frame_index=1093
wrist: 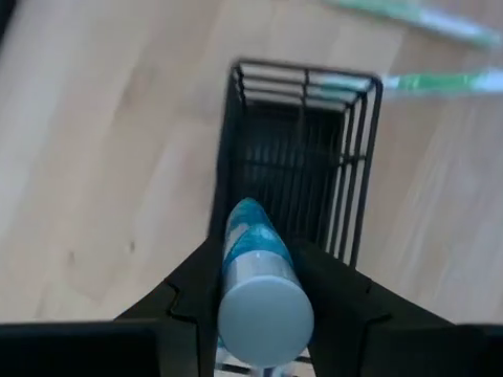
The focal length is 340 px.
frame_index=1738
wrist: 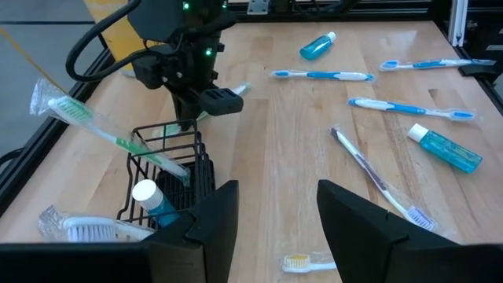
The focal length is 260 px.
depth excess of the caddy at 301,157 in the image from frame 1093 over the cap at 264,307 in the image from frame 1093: 18 cm
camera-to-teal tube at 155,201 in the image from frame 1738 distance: 24 cm
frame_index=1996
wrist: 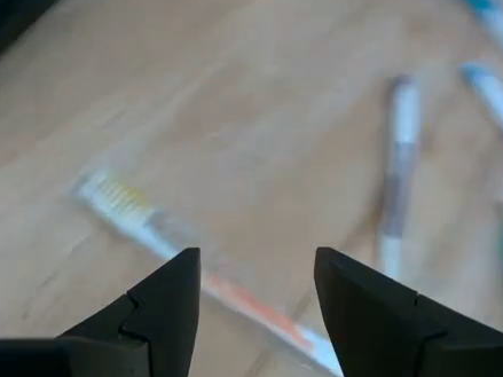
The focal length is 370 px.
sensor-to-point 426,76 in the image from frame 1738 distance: 47 cm
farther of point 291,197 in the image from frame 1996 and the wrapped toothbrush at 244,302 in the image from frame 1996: Point 291,197 in the image from frame 1996
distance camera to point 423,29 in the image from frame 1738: 58 cm
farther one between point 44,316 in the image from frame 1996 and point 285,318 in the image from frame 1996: Point 285,318 in the image from frame 1996
